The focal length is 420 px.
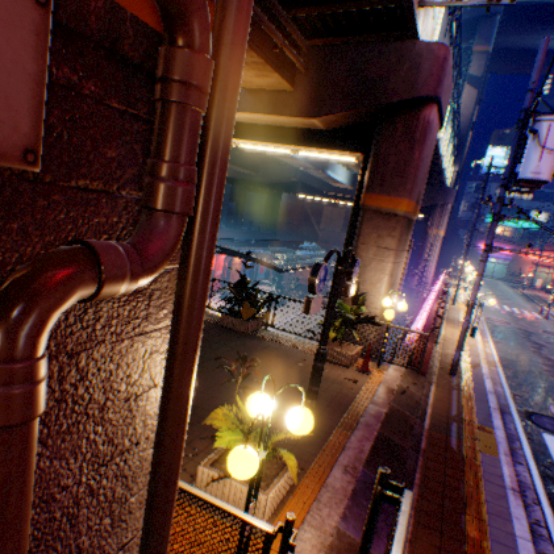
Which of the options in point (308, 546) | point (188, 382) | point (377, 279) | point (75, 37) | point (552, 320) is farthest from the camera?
point (552, 320)

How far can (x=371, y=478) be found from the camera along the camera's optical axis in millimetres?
6708

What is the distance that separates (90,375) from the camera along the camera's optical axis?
2184mm

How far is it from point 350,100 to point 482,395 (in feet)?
30.9

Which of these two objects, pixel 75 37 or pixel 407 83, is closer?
pixel 75 37

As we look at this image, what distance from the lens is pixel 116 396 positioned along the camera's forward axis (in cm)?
241

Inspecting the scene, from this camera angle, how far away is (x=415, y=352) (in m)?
12.6

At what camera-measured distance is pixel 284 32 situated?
12.1m

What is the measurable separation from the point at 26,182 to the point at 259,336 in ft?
38.6

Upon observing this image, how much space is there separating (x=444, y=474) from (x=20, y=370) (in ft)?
26.2

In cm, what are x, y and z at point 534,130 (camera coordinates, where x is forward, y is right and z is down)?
(1148, 682, -385)

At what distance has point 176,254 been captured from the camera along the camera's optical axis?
105 inches

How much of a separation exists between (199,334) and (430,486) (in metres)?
6.46

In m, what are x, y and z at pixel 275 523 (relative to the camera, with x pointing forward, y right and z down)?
(5.29, -0.02, 3.17)

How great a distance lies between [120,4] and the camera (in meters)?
1.81

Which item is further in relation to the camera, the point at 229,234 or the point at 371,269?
the point at 229,234

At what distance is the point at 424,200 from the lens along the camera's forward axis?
4213 cm

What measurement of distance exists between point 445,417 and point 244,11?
1013cm

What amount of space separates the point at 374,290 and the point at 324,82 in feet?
21.3

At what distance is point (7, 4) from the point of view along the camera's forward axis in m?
1.29

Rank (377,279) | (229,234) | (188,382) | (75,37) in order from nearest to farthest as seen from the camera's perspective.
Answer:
(75,37)
(188,382)
(377,279)
(229,234)

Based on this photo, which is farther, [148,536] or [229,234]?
[229,234]

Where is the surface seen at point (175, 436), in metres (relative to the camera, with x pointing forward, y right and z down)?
(2.51, -0.62, 0.97)
